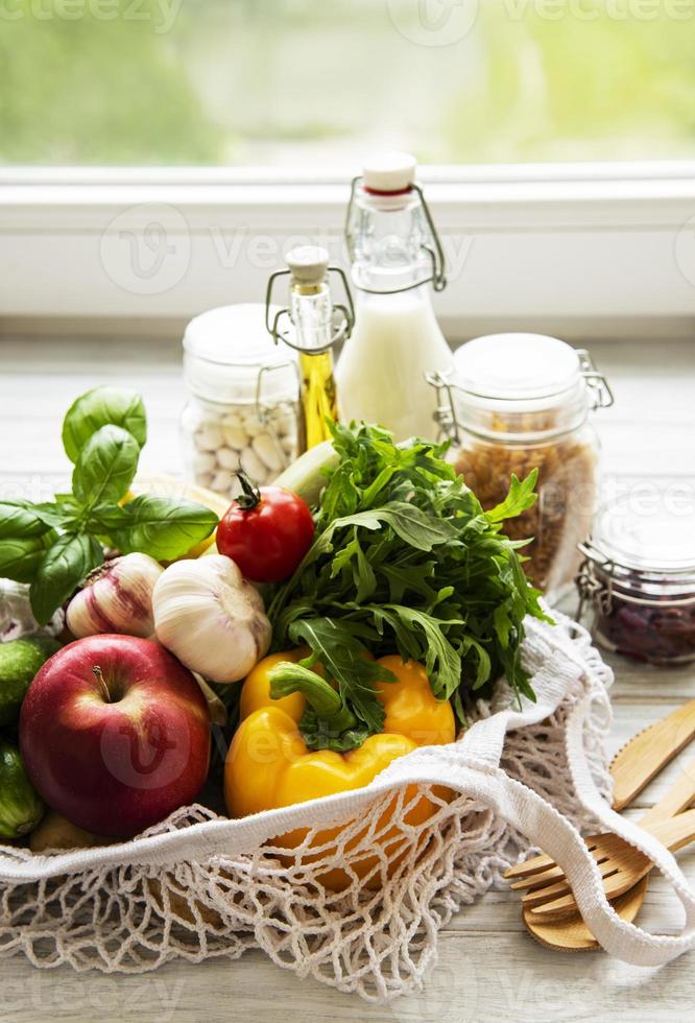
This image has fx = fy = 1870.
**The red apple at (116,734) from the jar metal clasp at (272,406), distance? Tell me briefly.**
Straight line: 29.4 cm.

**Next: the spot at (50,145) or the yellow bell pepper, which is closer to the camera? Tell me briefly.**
Looks like the yellow bell pepper.

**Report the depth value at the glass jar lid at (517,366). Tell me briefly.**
103.0 cm from the camera.

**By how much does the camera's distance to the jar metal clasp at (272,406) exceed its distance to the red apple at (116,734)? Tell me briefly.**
Something like 23.7 cm.

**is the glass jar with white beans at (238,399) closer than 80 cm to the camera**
No.

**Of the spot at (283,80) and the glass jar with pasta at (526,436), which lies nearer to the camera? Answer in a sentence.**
The glass jar with pasta at (526,436) is nearer the lens.

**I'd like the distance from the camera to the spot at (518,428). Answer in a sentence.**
The depth is 102.1 cm.

